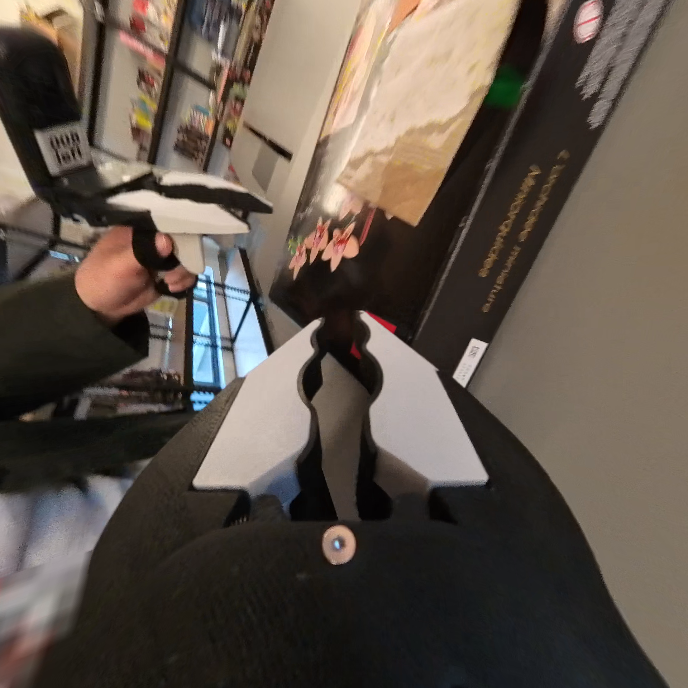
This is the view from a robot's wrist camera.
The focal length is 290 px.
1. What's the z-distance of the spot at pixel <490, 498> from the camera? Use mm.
61
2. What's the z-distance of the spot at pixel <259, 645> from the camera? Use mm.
40
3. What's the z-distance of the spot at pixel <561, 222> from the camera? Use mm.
146
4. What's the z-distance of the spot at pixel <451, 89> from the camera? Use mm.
137
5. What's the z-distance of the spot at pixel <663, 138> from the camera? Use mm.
121
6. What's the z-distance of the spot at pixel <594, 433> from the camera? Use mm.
122
